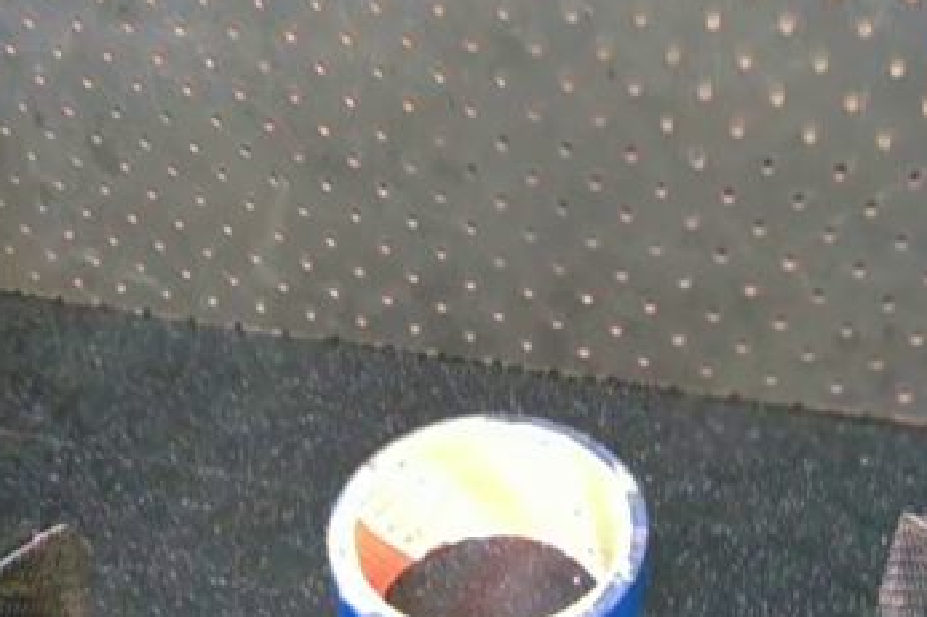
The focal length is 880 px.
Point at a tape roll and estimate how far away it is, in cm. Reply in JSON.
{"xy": [484, 479], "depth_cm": 28.7}
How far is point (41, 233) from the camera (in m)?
0.44
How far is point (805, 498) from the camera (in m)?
0.32
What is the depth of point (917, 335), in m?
0.34
